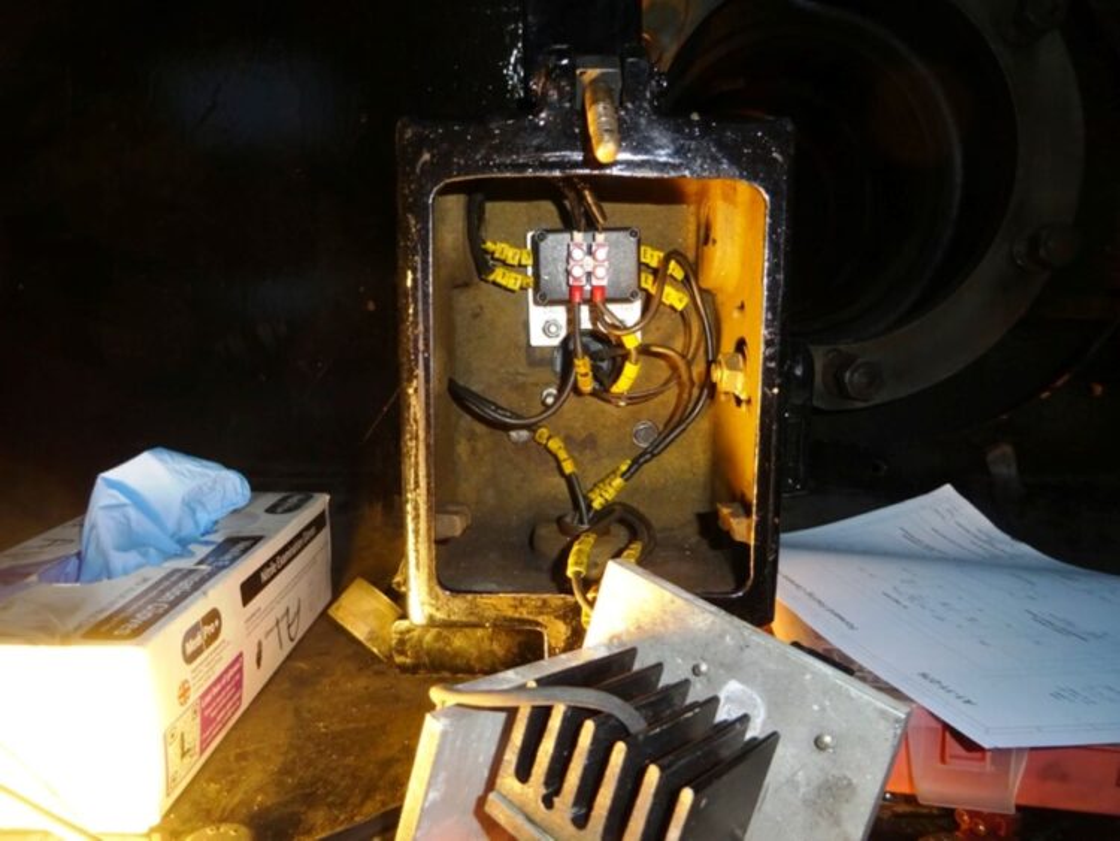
Camera distance of the blue nitrile glove? In millimeters, please. Roughly is fine. Leave out the unit.
=> 610
Camera distance of the spot at pixel <120, 33>? In millimeters, please. Roughly is fine. Leave out the unit.
=> 818
Camera distance of the spot at pixel <145, 254>? In millimeters, please. Roughly is fine. Leave out the unit.
=> 855
